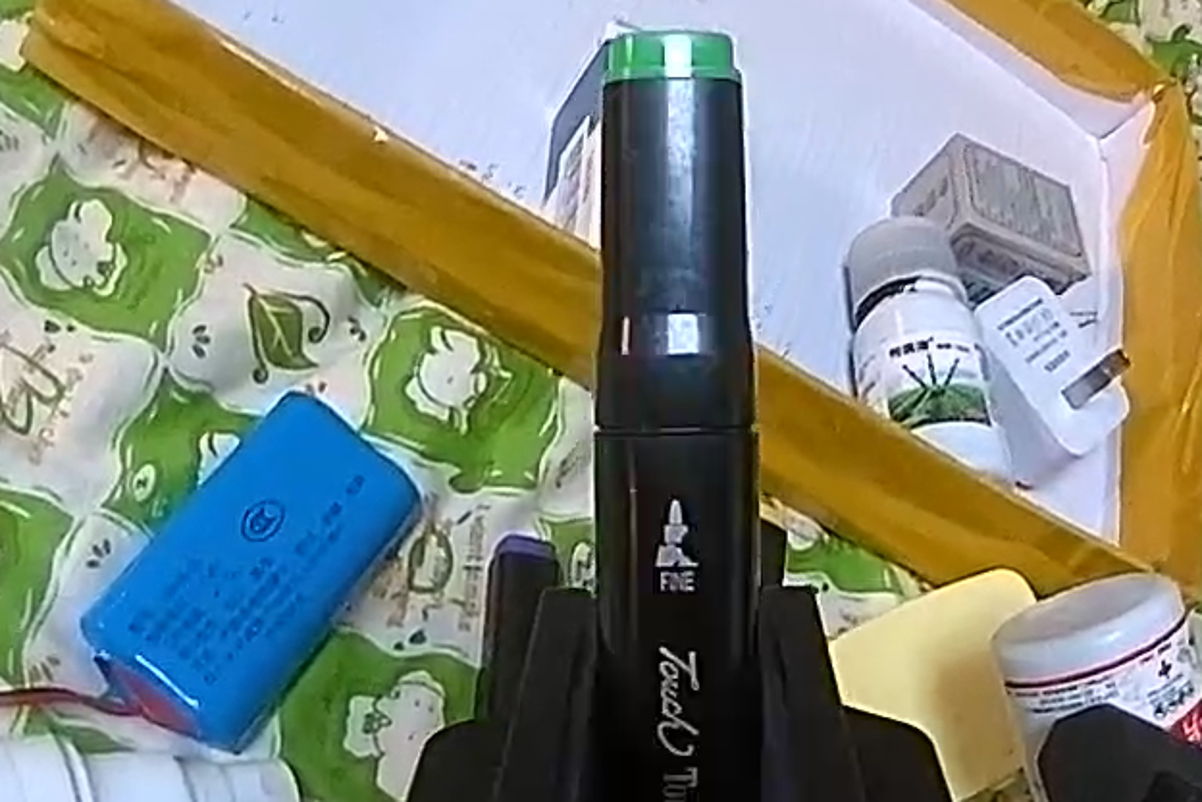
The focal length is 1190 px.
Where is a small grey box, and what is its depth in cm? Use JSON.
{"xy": [1002, 213], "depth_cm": 31.7}
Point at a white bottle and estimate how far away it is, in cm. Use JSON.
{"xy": [917, 361], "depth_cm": 27.7}
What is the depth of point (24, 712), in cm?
17.1
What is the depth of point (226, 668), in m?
0.19
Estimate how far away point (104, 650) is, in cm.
18.2
